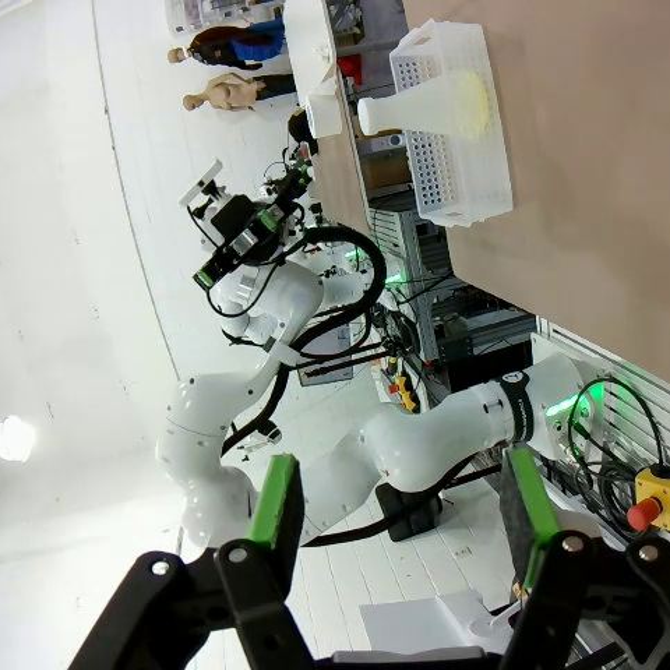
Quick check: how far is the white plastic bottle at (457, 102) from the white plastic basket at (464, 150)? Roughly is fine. ~6 cm
